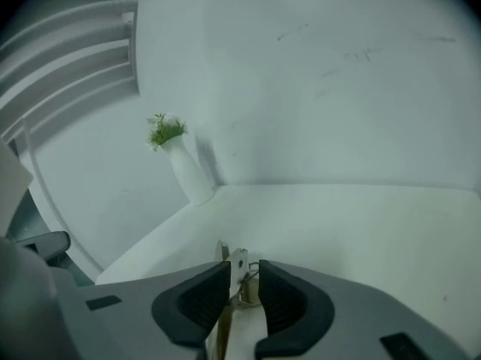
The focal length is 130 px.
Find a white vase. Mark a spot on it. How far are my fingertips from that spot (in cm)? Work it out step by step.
Where the fingertips would meet: pixel (240, 259), depth ≈ 10.7 cm
White vase: pixel (191, 179), depth ≈ 39.5 cm
Ahead = object depth − fingertip depth = 39.5 − 10.7 = 28.8 cm
Right of the fingertips ≈ -17.6 cm
Down from the fingertips ≈ -11.5 cm
Straight-line distance = √(ahead² + right² + down²) = √(28.8² + (-17.6)² + (-11.5)²) = 35.7 cm
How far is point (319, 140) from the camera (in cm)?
22.5
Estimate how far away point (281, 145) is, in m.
0.283
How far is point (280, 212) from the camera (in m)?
0.252
